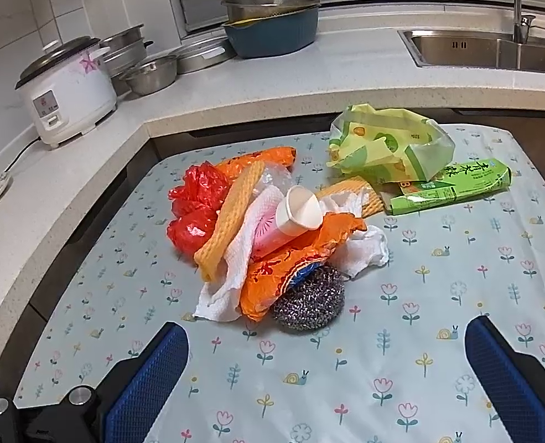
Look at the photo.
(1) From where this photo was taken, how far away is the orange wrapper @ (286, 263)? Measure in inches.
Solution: 11.4
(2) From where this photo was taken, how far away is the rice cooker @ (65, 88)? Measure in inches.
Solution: 25.8
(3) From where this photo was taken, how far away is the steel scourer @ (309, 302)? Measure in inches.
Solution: 11.3
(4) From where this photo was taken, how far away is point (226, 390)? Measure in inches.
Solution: 10.8
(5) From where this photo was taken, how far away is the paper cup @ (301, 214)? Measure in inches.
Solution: 12.6
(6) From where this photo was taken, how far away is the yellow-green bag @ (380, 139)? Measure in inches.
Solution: 14.6
